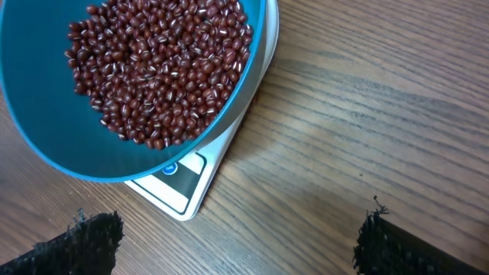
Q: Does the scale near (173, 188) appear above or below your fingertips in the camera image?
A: The scale near (173, 188) appears above the fingertips in the camera image.
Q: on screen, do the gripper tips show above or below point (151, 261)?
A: In the image, the gripper tips are above point (151, 261).
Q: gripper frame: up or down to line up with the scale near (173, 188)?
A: It's down.
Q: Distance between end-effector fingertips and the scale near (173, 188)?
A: Approximately 5.0 inches.
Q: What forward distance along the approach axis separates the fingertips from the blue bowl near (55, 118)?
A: That'd be 3.0 inches.
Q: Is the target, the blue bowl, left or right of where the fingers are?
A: That's left.
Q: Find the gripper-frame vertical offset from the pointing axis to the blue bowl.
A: 0.6 inches up in the wrist view.
